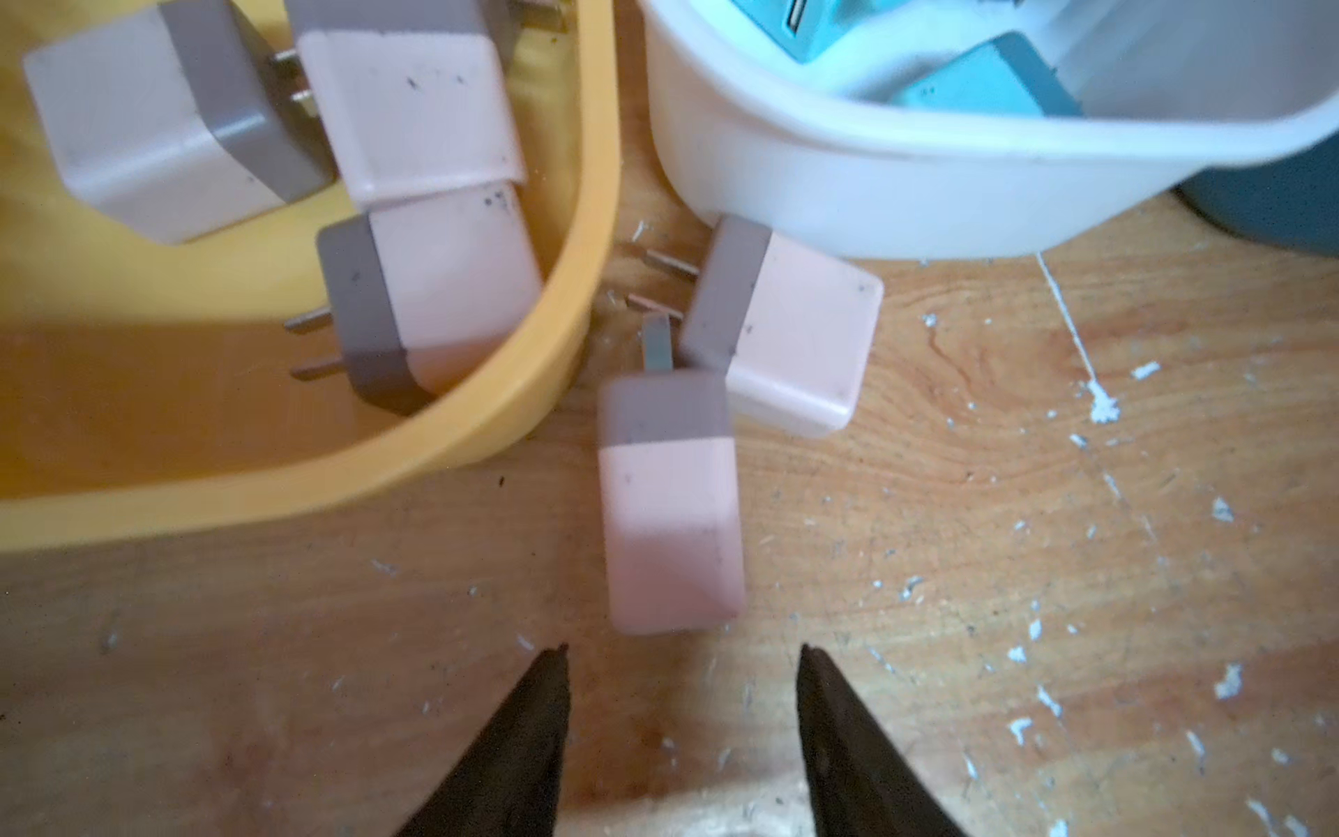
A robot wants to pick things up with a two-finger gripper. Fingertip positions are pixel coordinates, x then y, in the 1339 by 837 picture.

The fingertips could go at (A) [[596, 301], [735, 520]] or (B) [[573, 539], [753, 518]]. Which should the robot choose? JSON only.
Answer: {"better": "B", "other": "finger_hits_object"}

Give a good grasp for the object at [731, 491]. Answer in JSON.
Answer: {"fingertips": [[560, 507], [758, 498]]}

